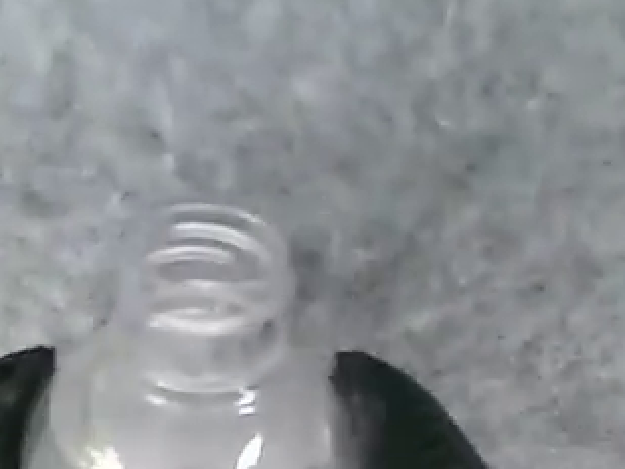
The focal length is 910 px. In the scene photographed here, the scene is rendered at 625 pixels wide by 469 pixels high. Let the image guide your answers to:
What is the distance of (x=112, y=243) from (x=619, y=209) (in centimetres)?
6.6

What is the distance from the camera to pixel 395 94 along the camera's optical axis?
0.374 ft

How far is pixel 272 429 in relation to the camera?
0.12m

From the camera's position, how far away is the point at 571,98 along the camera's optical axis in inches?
4.50

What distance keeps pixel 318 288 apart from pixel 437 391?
0.082ft

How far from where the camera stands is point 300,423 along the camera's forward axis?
12.5 centimetres

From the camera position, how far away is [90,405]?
121mm

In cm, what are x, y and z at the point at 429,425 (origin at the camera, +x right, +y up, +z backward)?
(1.4, -2.3, -11.1)

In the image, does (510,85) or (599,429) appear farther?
(599,429)

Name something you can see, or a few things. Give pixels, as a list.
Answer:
- clear bottle (195, 330)

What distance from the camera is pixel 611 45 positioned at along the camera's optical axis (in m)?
0.11

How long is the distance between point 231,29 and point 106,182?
2.7 cm

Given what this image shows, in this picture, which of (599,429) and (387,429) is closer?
(387,429)

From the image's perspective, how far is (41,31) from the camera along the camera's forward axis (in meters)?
0.11

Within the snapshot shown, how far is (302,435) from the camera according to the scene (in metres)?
0.12

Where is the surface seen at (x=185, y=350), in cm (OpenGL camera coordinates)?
(-1.7, -1.6, -12.1)
